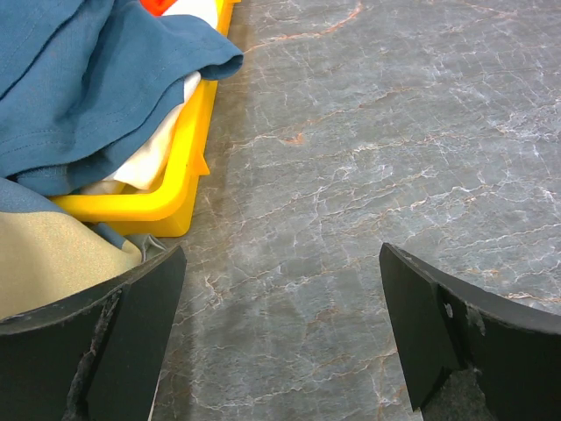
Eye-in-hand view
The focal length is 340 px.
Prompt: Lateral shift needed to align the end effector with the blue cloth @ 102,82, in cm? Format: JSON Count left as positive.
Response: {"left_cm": 10.9}

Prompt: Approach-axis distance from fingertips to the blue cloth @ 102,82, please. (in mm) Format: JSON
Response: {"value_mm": 112}

